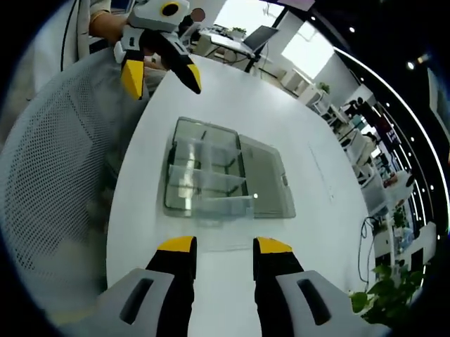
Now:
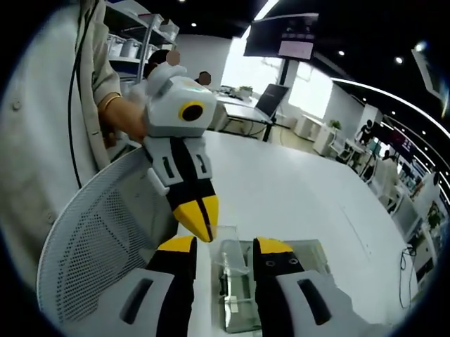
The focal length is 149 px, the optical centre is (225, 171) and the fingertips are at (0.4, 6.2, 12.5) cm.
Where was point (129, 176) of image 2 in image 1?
[100, 66]
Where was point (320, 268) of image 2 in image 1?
[277, 177]
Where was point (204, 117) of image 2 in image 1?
[178, 15]
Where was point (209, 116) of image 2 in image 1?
[182, 15]
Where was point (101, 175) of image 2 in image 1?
[78, 63]
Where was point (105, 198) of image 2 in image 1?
[78, 80]
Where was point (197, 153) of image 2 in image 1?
[175, 41]
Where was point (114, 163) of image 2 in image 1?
[92, 55]
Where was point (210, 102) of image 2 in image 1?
[184, 4]
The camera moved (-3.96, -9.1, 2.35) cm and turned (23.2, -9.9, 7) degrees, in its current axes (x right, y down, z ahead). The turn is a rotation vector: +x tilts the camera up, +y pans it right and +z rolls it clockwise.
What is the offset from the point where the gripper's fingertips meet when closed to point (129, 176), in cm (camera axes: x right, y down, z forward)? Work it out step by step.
Match in image 1: (100, 66)
Lens distortion: too large to triangulate
Estimated depth ≈ 20.4 cm
Right of the camera ≈ -15.4 cm
Down from the camera ≈ 0.8 cm
From the fingertips = (right, down, depth) - fingertips = (-15.4, 0.8, 20.4) - (0.4, 6.2, 12.5) = (-15.8, -5.4, 7.9) cm
If I closed now, would that point be between the fingertips? no
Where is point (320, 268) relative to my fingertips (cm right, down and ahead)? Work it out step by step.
Match in image 1: (277, 177)
Lens distortion: too large to triangulate
Estimated depth ≈ 21.3 cm
Right of the camera ≈ 19.7 cm
Down from the camera ≈ 20.1 cm
From the fingertips = (right, down, depth) - fingertips = (19.7, 20.1, 21.3) - (0.4, 6.2, 12.5) = (19.3, 13.9, 8.8) cm
If I closed now, would that point be between the fingertips? no
